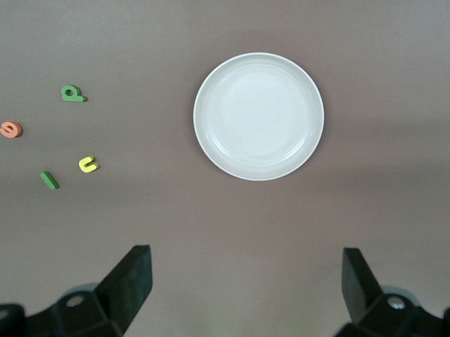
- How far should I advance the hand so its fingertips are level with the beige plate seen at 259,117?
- About 359 mm
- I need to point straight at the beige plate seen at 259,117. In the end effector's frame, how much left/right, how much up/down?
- Left by 4 mm, up by 49 mm
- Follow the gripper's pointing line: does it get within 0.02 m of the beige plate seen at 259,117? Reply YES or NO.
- NO
